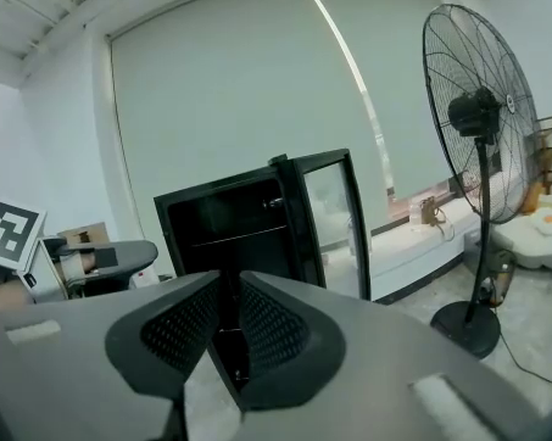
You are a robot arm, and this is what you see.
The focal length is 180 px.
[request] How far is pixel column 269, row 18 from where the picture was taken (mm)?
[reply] 760
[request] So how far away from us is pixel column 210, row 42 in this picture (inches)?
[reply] 30.4
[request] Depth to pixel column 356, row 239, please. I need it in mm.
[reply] 671
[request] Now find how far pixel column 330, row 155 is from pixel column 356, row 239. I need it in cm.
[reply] 33.2
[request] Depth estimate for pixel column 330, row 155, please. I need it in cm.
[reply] 49.6
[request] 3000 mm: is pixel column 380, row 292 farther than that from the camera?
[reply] No.
